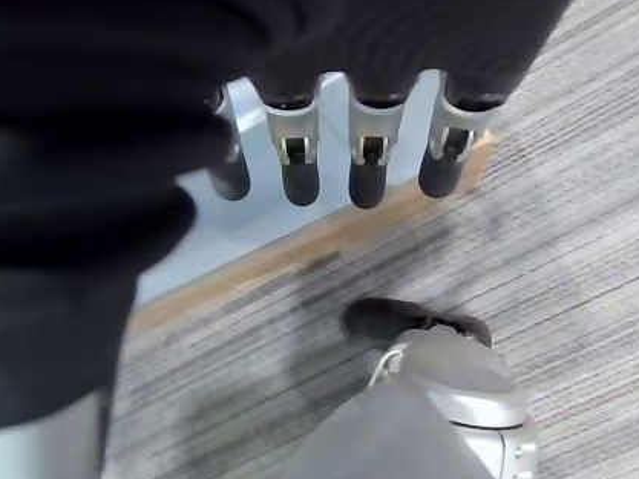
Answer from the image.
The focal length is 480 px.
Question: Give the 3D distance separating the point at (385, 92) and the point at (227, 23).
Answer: About 6.2 cm.

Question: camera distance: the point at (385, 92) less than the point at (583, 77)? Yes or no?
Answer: Yes.

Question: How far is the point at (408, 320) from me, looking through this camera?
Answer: About 58.9 cm.

